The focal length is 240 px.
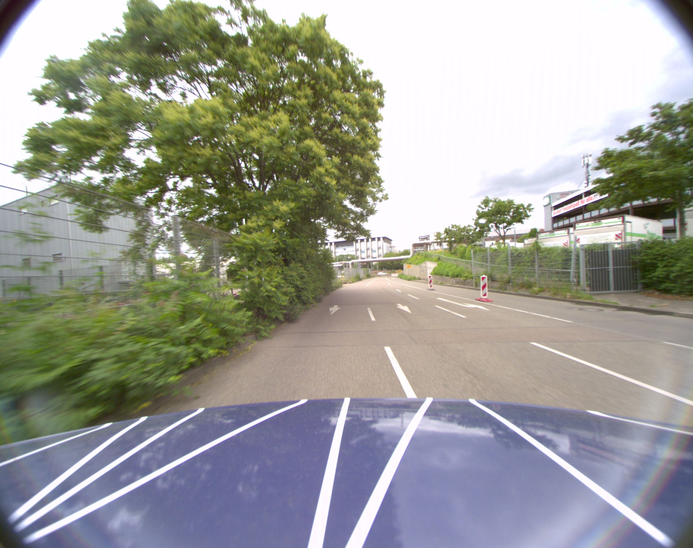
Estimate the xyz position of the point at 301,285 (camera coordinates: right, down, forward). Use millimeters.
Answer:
(-1713, 333, 8947)

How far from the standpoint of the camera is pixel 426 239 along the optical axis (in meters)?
70.2

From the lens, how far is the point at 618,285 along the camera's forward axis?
35.6ft

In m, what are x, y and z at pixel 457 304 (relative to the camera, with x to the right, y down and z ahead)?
(5.03, 1.27, 11.14)

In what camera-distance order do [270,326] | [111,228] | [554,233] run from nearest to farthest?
[111,228] → [270,326] → [554,233]

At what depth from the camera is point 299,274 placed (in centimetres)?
814

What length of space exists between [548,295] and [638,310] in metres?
4.13

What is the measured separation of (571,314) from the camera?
841 cm

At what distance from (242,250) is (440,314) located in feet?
22.7

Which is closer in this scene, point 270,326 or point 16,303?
point 16,303

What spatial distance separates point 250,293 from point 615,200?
1506 centimetres

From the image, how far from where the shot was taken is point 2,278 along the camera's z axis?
2106 millimetres

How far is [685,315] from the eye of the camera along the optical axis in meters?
7.15

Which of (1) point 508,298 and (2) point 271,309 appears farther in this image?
(1) point 508,298

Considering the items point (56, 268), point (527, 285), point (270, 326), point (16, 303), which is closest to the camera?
point (16, 303)

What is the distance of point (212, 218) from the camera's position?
26.1 feet

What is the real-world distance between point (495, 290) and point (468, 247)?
15502 mm

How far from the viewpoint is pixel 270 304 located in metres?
6.15

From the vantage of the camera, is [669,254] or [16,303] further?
[669,254]

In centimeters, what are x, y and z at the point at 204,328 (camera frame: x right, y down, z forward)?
(-268, 96, 456)

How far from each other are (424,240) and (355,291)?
55.9 m

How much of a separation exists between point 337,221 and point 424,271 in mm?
35422

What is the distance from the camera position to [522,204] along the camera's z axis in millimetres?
24262
